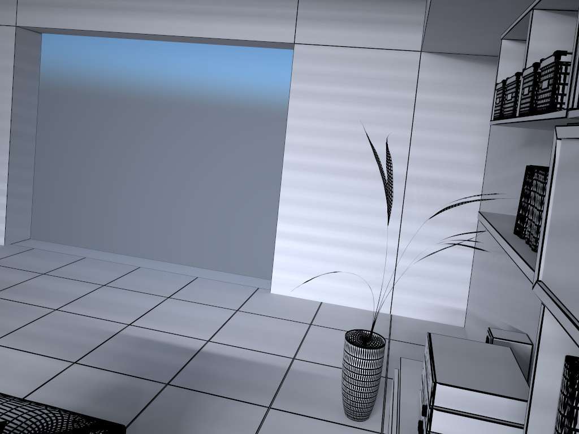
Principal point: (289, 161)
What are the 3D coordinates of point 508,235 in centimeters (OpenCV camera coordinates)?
(78, 27, 178)

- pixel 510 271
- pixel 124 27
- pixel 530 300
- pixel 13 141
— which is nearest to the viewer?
pixel 530 300

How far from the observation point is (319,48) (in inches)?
168

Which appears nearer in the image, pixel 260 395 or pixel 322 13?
pixel 260 395

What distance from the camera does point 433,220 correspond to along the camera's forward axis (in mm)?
4123

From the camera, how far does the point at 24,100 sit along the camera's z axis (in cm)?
514

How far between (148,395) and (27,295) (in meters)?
1.77

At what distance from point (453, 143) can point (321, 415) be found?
7.72ft

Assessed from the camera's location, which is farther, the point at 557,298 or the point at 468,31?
the point at 468,31

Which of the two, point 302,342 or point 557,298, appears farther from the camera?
point 302,342

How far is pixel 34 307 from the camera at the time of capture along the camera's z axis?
12.1ft

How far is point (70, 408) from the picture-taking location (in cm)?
252

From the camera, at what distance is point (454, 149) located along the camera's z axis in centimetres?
406

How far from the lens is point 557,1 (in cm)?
159

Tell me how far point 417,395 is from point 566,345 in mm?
1076

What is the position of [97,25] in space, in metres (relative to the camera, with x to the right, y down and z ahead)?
(-1.82, -1.29, 4.73)

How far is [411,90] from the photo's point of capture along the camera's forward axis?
4109mm

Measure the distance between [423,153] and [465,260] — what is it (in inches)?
36.8

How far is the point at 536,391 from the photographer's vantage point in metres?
1.22

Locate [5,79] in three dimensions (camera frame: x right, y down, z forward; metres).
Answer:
(-2.85, -0.82, 4.99)

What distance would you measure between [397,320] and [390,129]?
62.6 inches

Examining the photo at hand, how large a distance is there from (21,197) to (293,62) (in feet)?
10.7

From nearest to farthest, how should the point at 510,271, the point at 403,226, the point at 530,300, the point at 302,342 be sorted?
the point at 530,300 < the point at 510,271 < the point at 302,342 < the point at 403,226
